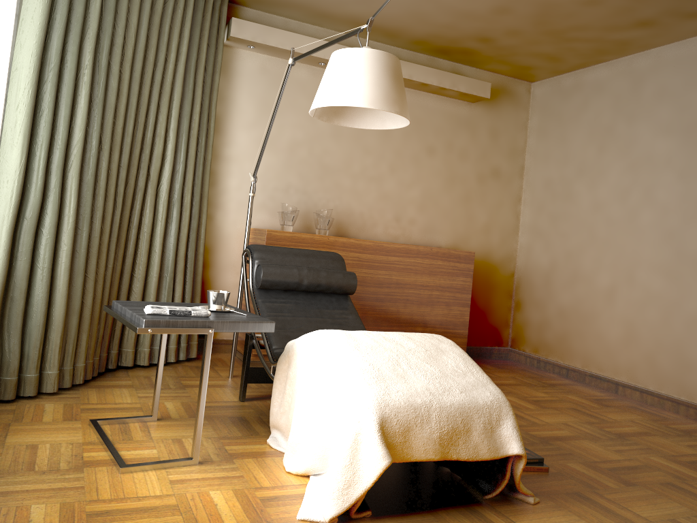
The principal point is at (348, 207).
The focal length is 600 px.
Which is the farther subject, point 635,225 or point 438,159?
point 438,159

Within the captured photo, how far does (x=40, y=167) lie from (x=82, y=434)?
1.18 meters

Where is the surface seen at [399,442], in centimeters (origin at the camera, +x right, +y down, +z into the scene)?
(16, 75, 191)

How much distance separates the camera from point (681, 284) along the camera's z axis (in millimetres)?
3910

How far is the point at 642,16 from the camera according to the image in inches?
150

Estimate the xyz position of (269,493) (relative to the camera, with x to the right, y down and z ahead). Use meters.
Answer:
(-0.26, 0.96, 2.01)

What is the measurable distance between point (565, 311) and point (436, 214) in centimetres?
128

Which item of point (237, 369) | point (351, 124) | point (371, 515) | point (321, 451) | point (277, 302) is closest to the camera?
point (371, 515)

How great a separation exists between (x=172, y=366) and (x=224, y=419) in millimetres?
1080

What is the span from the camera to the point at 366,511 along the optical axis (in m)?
1.90

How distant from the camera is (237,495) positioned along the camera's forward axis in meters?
1.97

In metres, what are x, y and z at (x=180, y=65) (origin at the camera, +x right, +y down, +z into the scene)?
(-1.02, -0.86, 3.65)

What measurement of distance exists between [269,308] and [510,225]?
2919 mm

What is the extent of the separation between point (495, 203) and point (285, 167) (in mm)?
1944

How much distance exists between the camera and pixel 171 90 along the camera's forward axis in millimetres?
3640

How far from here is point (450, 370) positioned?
2225 mm

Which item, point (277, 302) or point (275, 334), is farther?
point (277, 302)

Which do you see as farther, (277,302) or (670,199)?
(670,199)

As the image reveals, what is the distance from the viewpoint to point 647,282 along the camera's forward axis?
13.6 feet

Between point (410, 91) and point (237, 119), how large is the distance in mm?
1470

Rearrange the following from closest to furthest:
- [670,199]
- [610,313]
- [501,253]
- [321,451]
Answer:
[321,451]
[670,199]
[610,313]
[501,253]

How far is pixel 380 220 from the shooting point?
4777 mm

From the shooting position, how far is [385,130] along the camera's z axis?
15.8 feet
